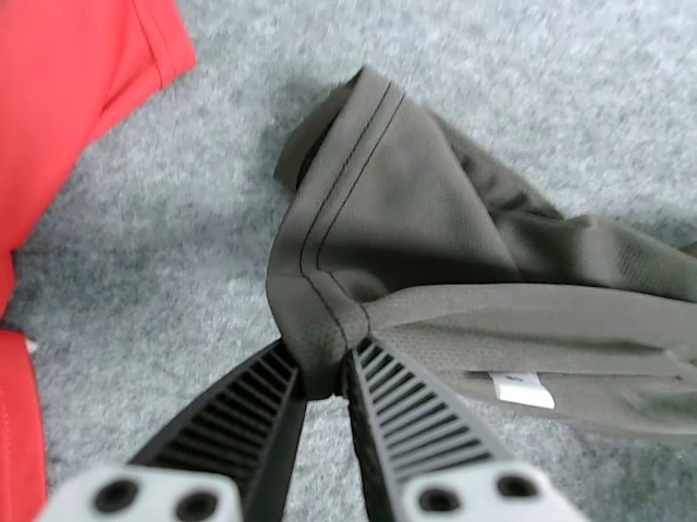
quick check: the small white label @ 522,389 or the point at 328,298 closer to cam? the point at 328,298
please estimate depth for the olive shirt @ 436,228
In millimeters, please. about 190 mm
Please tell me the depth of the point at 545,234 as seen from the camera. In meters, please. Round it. about 0.20 m
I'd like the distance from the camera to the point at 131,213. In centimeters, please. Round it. about 19 cm
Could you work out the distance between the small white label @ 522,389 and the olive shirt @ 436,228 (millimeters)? about 67 mm
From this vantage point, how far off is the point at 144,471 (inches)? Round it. about 3 in
